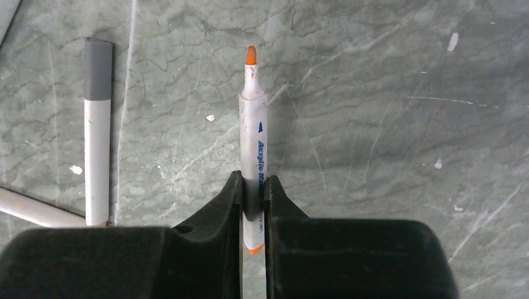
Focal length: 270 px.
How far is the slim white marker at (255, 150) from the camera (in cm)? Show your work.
Actual size ≈ 1.3 cm
Edges: (240, 150), (267, 150)
Size in pixels = 267 - 240 = 27 px
Distance from the camera = focal length · actual size / size in pixels = 270 · 1.3 / 27 = 13.0 cm
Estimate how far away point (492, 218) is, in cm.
16.9
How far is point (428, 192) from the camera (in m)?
0.164
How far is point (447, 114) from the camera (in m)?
0.145
